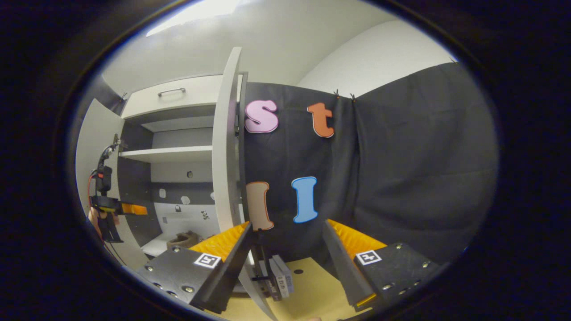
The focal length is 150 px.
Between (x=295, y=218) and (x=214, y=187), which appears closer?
(x=214, y=187)

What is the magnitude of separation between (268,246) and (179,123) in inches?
33.35

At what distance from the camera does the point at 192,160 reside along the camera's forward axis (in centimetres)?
52.6

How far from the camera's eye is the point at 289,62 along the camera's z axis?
2.07 metres

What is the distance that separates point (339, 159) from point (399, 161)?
1.256 feet

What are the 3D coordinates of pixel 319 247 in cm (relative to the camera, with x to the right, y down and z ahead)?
(21.7, 62.9, 78.1)

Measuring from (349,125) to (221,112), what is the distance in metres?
0.96

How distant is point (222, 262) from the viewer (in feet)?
0.22

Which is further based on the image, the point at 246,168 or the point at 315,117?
the point at 315,117

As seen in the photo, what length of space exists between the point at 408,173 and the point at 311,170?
0.57 m

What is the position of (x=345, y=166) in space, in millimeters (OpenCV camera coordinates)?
(359, 26, 826)

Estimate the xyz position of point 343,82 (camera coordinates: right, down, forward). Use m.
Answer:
(0.743, -1.195, 1.493)

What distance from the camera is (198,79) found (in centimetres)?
36.8

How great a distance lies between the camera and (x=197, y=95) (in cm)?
36.1

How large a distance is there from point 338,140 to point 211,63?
257.4 cm

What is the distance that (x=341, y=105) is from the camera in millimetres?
945

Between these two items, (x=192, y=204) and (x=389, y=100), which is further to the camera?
(x=389, y=100)

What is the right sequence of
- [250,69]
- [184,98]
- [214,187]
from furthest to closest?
[250,69] → [184,98] → [214,187]

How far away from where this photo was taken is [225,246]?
91 mm

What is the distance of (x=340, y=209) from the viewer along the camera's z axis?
803 millimetres

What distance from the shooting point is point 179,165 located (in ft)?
1.85

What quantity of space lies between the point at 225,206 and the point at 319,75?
2.71 metres

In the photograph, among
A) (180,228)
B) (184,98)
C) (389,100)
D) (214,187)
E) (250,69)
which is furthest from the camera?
(250,69)
